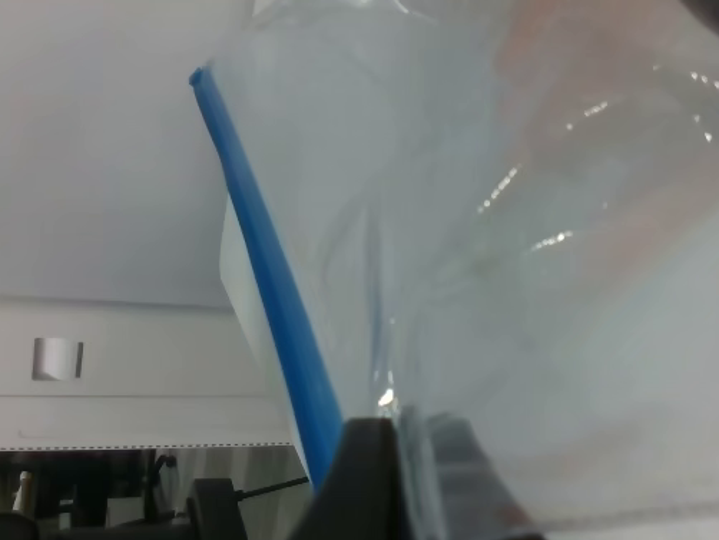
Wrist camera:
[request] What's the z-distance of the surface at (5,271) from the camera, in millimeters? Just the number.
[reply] 853
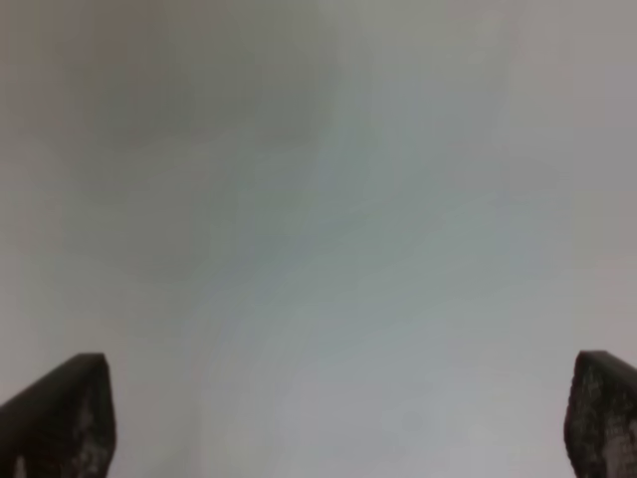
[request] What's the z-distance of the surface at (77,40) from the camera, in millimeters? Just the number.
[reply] 249
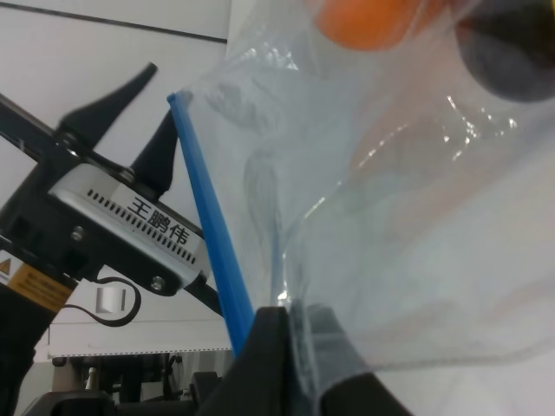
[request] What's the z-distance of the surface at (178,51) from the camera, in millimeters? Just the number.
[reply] 720
